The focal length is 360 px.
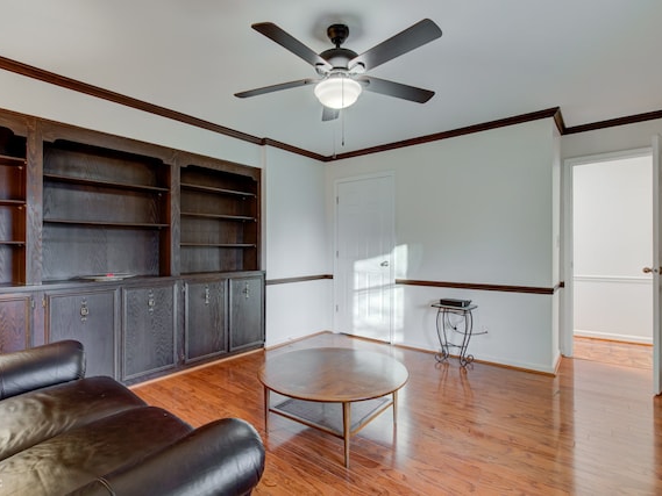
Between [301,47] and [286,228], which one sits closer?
[301,47]

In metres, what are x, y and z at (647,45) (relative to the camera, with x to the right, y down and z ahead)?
(1.99, -1.28, 2.32)

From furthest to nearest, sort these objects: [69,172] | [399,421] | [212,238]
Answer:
1. [212,238]
2. [69,172]
3. [399,421]

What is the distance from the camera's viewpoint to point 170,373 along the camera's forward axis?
3.26 m

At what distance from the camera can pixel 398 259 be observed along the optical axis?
433cm

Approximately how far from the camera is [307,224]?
4755 mm

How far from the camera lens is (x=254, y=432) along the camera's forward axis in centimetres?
108

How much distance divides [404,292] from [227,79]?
2914mm

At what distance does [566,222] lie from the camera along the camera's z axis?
3793mm

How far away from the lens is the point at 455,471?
1915mm

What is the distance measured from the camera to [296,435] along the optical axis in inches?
88.8

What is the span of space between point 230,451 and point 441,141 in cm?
379

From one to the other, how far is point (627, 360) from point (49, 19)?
5533 mm

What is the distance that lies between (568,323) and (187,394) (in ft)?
12.5

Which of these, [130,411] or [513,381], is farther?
[513,381]

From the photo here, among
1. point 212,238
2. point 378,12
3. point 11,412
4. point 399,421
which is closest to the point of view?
point 11,412

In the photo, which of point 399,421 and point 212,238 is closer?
point 399,421

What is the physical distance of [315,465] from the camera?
76.9 inches

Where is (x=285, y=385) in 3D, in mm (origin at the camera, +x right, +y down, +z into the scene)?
(-267, 799, 2079)

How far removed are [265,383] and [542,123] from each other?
3.30 m

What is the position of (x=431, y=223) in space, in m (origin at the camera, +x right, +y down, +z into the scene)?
(1.13, -0.28, 4.09)

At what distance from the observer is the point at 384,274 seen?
4462 mm

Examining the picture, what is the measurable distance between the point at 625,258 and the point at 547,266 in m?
2.09
